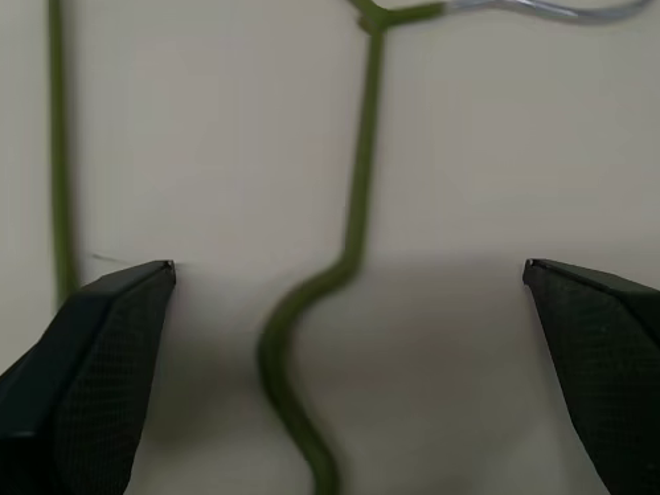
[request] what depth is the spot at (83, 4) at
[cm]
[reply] ~13 centimeters
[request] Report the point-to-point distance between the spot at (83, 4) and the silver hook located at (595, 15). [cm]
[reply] ~13 centimeters
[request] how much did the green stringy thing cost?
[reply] i can't tell its price from a photo.
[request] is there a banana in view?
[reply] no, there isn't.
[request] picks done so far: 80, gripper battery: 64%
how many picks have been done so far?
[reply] 80 picks have been done so far.
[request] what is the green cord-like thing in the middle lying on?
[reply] it's lying on a plain pale surface.
